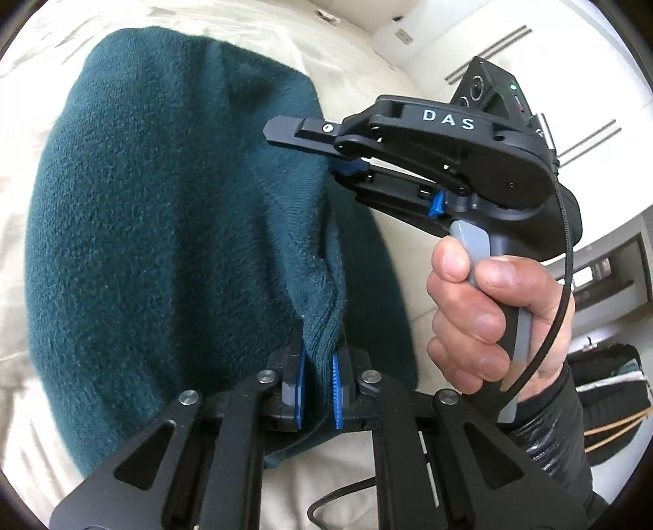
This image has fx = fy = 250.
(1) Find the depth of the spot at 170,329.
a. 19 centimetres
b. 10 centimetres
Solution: b
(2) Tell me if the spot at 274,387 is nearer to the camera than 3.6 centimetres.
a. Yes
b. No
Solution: b
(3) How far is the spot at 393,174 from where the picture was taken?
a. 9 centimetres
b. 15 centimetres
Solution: b
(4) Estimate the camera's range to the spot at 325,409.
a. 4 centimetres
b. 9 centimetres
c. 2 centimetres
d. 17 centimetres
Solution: b
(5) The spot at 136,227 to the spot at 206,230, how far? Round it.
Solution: 4 centimetres
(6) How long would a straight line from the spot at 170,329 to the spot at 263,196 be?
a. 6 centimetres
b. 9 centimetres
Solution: b
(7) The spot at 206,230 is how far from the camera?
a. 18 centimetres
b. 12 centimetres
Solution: b
